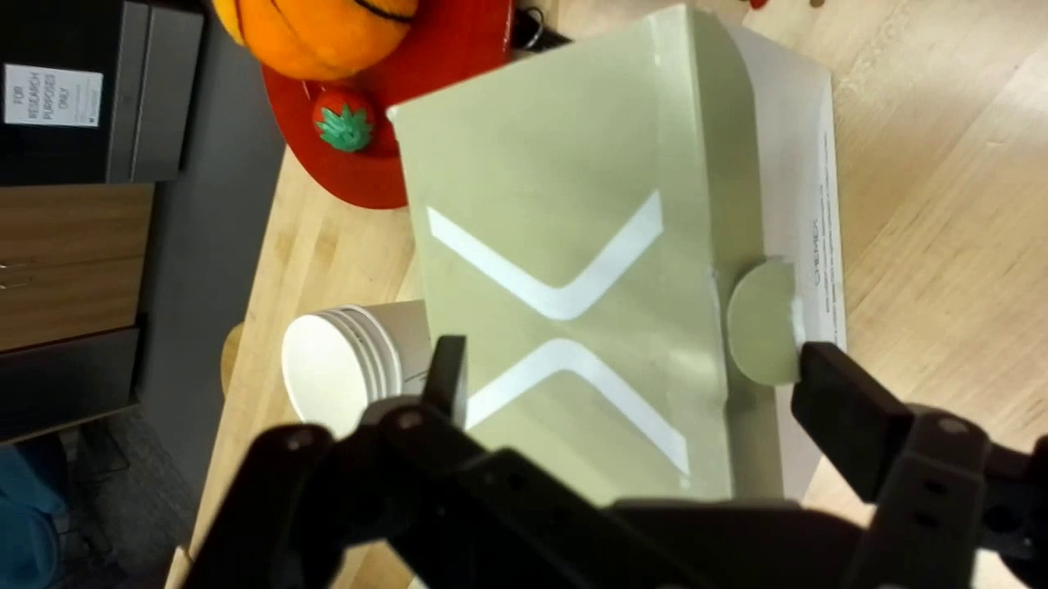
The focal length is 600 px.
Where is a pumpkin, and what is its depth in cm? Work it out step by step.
Location: (318, 39)
Edges: (234, 40), (401, 40)
Size in the image = 401 - 234 = 167 px
Real size ≈ 10.0 cm
Distance from the camera = focal length * real size / size in the image = 600 * 10.0 / 167 = 35.9 cm
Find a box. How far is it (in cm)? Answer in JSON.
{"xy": [620, 174], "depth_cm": 15.6}
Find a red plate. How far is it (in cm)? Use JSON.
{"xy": [453, 47], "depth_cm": 38.3}
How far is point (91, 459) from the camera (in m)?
4.120
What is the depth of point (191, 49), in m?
2.358
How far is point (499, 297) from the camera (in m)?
0.190
